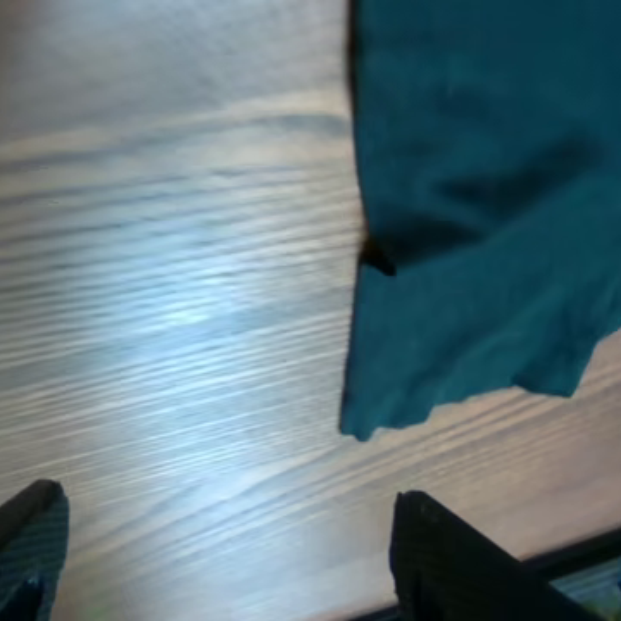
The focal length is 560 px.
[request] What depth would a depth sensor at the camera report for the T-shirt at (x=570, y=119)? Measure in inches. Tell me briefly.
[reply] Roughly 7.2in from the viewpoint.
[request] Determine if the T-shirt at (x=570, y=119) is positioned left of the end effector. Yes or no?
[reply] no
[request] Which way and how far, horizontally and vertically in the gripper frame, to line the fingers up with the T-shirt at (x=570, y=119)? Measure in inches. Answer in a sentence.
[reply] The gripper should go 4.4in to the right and 1.9in up.
